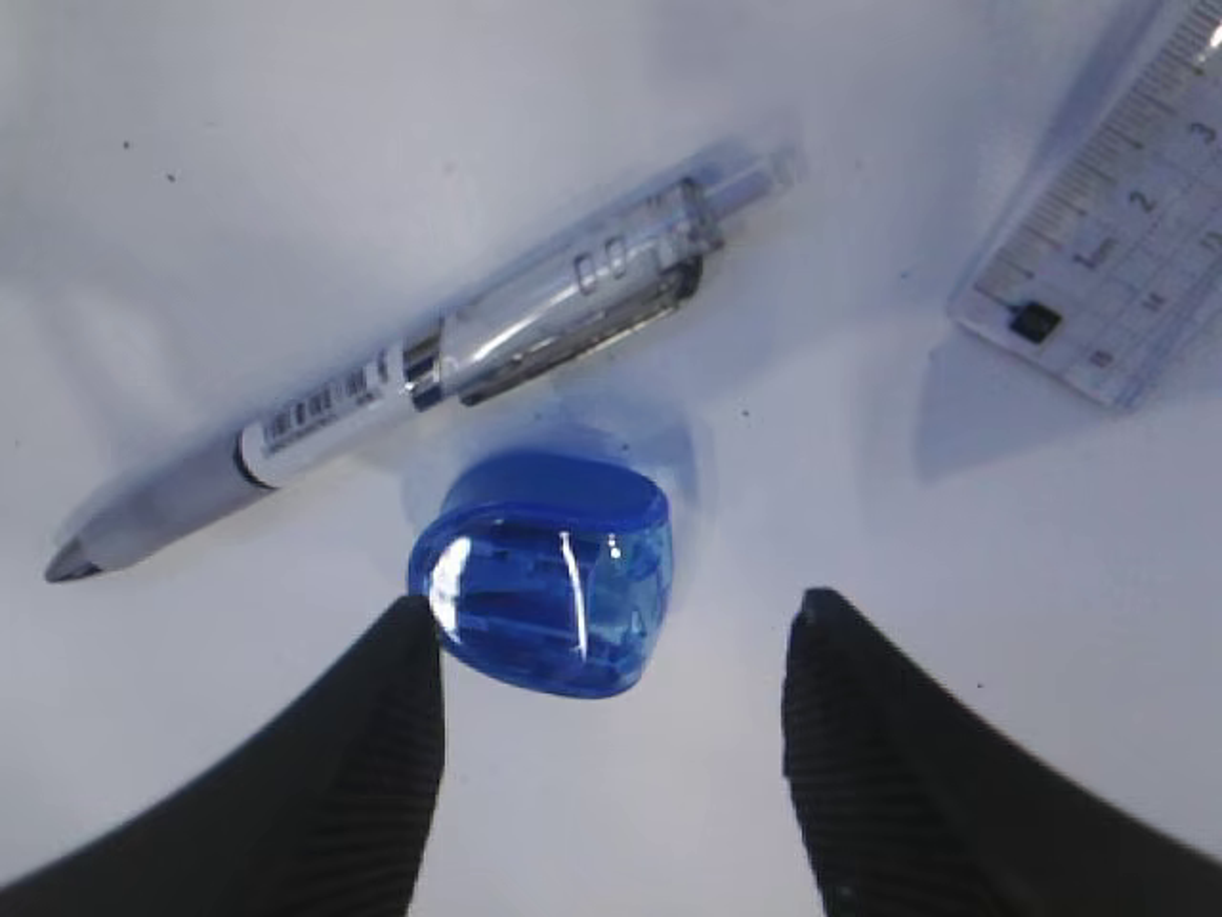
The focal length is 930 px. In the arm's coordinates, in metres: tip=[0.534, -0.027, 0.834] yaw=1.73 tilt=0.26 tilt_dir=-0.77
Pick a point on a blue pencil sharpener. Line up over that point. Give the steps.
Blue pencil sharpener: pixel (541, 568)
Spot straight below the gripper: (635, 508)
Gap right in the picture ≈ -0.014 m
Gap up in the picture ≈ -0.009 m
Picture right, in the arm's axes = (cos(yaw), sin(yaw)) = (cos(1.73), sin(1.73)) = (-0.159, 0.987)
Picture up, in the arm's axes = (-sin(yaw), cos(yaw)) = (-0.987, -0.159)
Move = gap right · picture right + gap up · picture up = -0.014 · (-0.159, 0.987) + (-0.009) · (-0.987, -0.159) = (0.011, -0.012) m
New position = tip + move = (0.534, -0.027) + (0.011, -0.012) = (0.545, -0.039) m
Distance to move = √(0.011² + (-0.012)²) = 0.016 m
Lined up to begin with (within 0.02 m)? 0.016 < 0.02, so yes
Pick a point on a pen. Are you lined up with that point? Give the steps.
Pen: pixel (631, 266)
Spot straight below the gripper: (635, 508)
Gap right in the picture ≈ -0.002 m
Gap up in the picture ≈ 0.036 m
Picture right, in the arm's axes = (cos(yaw), sin(yaw)) = (cos(1.73), sin(1.73)) = (-0.159, 0.987)
Picture up, in the arm's axes = (-sin(yaw), cos(yaw)) = (-0.987, -0.159)
Move = gap right · picture right + gap up · picture up = -0.002 · (-0.159, 0.987) + 0.036 · (-0.987, -0.159) = (-0.035, -0.008) m
New position = tip + move = (0.534, -0.027) + (-0.035, -0.008) = (0.499, -0.035) m
Distance to move = √((-0.035)² + (-0.008)²) = 0.036 m
Lined up (within 0.02 m)? 0.036 ≥ 0.02, so no
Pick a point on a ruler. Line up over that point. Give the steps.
Ruler: pixel (1096, 291)
Spot straight below the gripper: (635, 508)
Gap right in the picture ≈ 0.059 m
Gap up in the picture ≈ 0.034 m
Picture right, in the arm's axes = (cos(yaw), sin(yaw)) = (cos(1.73), sin(1.73)) = (-0.159, 0.987)
Picture up, in the arm's axes = (-sin(yaw), cos(yaw)) = (-0.987, -0.159)
Move = gap right · picture right + gap up · picture up = 0.059 · (-0.159, 0.987) + 0.034 · (-0.987, -0.159) = (-0.043, 0.053) m
New position = tip + move = (0.534, -0.027) + (-0.043, 0.053) = (0.491, 0.026) m
Distance to move = √((-0.043)² + 0.053²) = 0.068 m
Lined up to begin with (within 0.02 m)? 0.068 ≥ 0.02, so no
